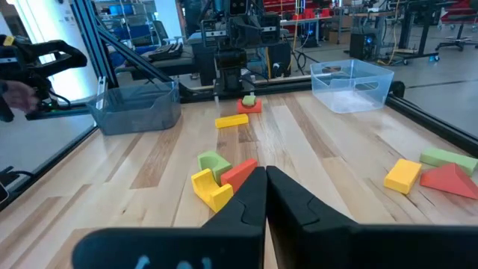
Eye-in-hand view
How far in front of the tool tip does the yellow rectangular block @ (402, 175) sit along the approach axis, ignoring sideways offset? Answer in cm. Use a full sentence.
Along the tool axis, the yellow rectangular block @ (402, 175) sits beyond the tool tip by 18.8 centimeters.
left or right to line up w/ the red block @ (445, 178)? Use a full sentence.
The side of the gripper that the red block @ (445, 178) is on is the right.
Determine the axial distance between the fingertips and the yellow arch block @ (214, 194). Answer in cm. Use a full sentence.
To be level with the yellow arch block @ (214, 194), the gripper must still advance 16.4 centimeters.
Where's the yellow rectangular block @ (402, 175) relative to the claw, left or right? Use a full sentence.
For alignment with the yellow rectangular block @ (402, 175), the direction of travel is right.
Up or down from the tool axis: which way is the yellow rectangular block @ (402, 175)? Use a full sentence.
In the gripper's own frame, pointing straight at the yellow rectangular block @ (402, 175) requires the gripper to move down.
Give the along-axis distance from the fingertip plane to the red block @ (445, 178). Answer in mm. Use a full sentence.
The forward offset of the red block @ (445, 178) from the gripper's fingertips along the gripper's pointing direction is 173 millimeters.
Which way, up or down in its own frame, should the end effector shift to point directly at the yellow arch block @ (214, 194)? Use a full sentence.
For pointing at the yellow arch block @ (214, 194), the required vertical shift in the gripper frame is down.
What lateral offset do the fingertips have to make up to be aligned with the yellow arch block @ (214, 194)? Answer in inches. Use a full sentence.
With respect to the gripper tips, the lateral displacement of the yellow arch block @ (214, 194) is 1.8 inches left.
